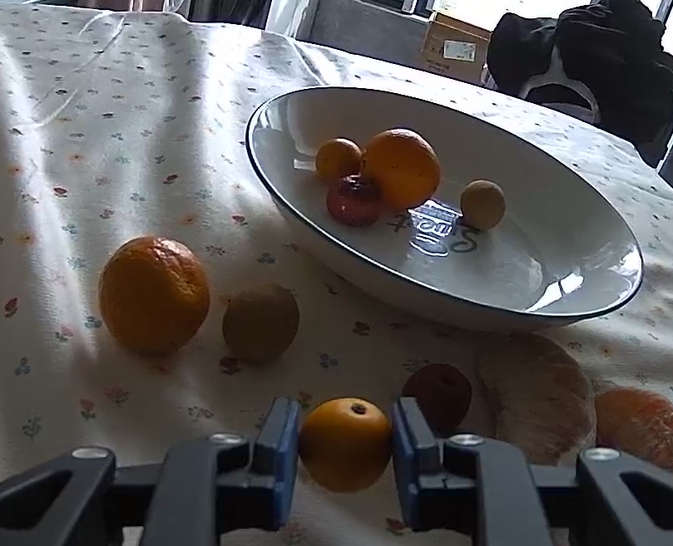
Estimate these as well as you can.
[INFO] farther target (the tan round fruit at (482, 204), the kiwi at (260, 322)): the tan round fruit
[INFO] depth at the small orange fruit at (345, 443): 12.5 centimetres
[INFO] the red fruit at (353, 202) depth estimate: 28.7 centimetres
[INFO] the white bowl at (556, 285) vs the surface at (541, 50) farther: the surface at (541, 50)
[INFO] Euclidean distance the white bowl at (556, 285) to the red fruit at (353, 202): 10.9 centimetres
